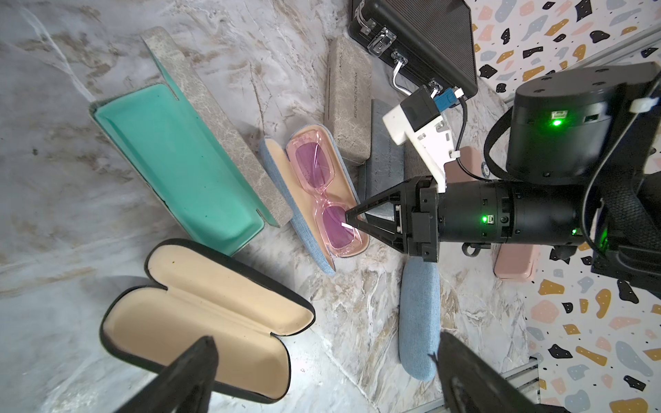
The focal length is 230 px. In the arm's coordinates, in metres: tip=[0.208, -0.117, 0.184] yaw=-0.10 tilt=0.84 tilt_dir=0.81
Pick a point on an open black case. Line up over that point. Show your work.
Open black case: pixel (207, 314)
Going straight down, the gripper lands at: (231, 292)
Gap right in the image ≈ -0.021 m
Gap up in the image ≈ -0.017 m
Image right, in the arm's axes = (cos(yaw), sin(yaw)) = (cos(-0.10), sin(-0.10)) = (0.995, -0.100)
Image up, in the arm's axes = (-sin(yaw), cos(yaw)) = (0.100, 0.995)
Move = gap right * image right + gap up * image up = -0.021 * (0.995, -0.100) + (-0.017) * (0.100, 0.995) = (-0.023, -0.015) m
Target = tip + move = (0.208, -0.117) + (-0.023, -0.015) = (0.185, -0.132) m
Length of the move = sqrt((-0.023)^2 + (-0.015)^2) = 0.027 m
Lined up already (within 0.02 m)? 0.027 >= 0.02, so no
